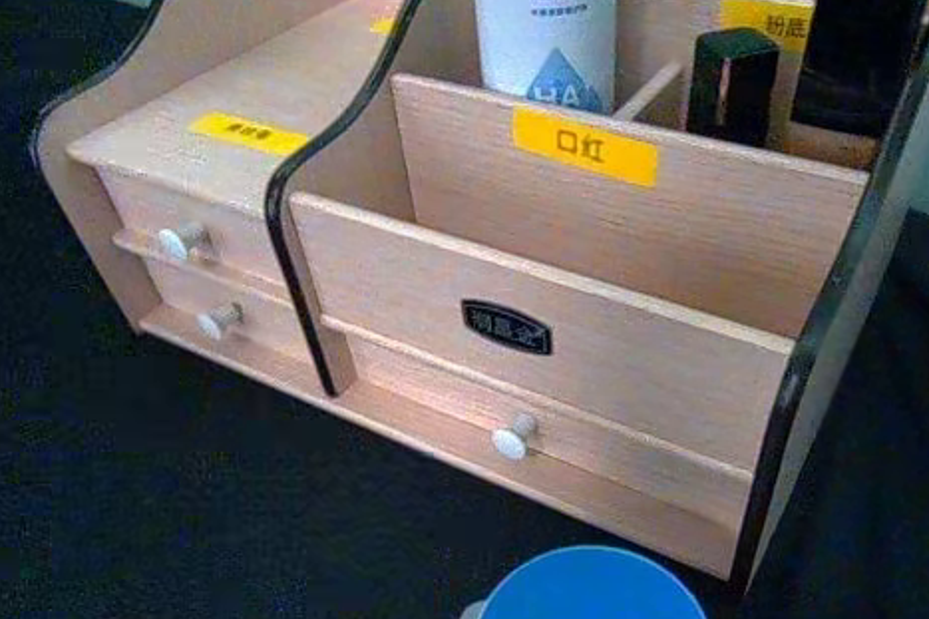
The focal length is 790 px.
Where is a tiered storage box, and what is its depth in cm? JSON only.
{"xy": [705, 253], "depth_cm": 24.5}
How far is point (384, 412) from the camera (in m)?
0.290
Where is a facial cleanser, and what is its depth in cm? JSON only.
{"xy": [544, 20], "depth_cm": 23.0}
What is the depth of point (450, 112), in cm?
25.8
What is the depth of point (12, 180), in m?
0.436
